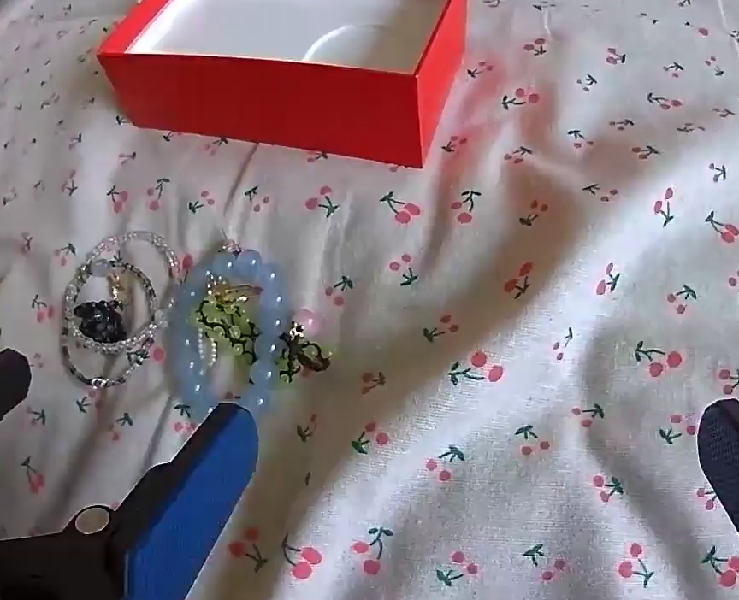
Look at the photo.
how far away is the surface at (286, 361) from the camera in this shot ~21.1 cm
Please verify whether the lens is less than 9 cm from the surface at (414, 263). Return a boolean. False
Find the depth of the surface at (119, 78). ~24.0 cm
Estimate the true distance between the surface at (692, 325) and the surface at (286, 361). ~16.4 cm
